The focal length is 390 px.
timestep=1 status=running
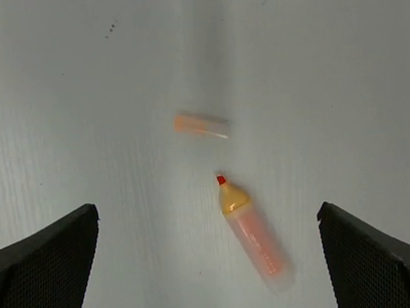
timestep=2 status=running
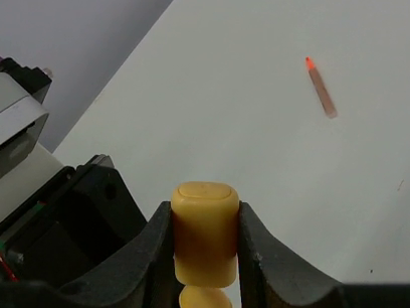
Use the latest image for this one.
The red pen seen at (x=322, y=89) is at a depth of 20 in.
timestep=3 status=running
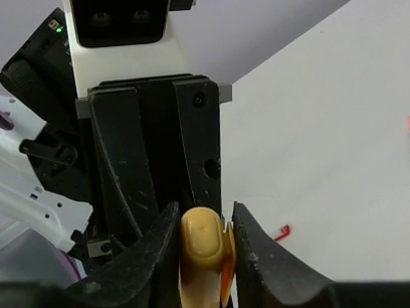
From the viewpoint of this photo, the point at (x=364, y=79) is 26 in away.
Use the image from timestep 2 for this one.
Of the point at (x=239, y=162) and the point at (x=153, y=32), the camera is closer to the point at (x=239, y=162).
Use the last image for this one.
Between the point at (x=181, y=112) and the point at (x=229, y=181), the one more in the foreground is the point at (x=181, y=112).
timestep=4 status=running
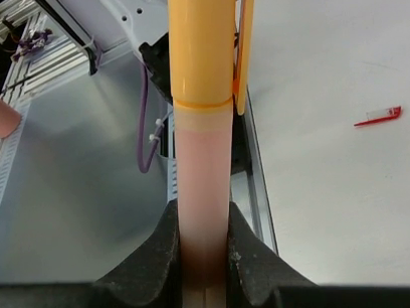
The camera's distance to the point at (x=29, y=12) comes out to 44 in.
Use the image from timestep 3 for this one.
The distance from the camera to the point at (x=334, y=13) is 33 in.
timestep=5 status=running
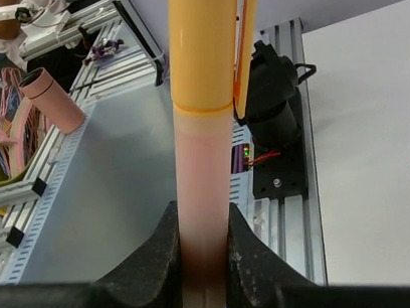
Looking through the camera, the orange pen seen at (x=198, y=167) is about 4 in away.
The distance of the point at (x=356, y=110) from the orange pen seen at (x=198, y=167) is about 19 in.
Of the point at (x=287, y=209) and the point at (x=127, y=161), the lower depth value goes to the point at (x=287, y=209).
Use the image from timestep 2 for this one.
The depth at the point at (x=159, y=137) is 24 in.
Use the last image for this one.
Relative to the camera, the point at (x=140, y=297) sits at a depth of 3 in.
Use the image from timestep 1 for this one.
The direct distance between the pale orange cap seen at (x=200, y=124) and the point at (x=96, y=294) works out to 6 in.
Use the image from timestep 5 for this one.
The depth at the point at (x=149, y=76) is 34 in.
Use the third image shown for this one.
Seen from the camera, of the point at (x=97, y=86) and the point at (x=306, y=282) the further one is the point at (x=97, y=86).
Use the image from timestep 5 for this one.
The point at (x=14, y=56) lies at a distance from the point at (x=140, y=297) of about 62 in.
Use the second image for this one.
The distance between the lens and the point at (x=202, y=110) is 23 in.
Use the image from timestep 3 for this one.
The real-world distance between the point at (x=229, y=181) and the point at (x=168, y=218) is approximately 20 in.
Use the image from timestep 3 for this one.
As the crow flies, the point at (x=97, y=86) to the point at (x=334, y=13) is 30 in.
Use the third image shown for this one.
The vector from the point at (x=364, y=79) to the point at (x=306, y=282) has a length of 26 in.
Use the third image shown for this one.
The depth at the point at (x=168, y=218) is 5 in.
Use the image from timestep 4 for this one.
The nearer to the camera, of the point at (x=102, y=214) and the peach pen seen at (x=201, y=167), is the peach pen seen at (x=201, y=167).
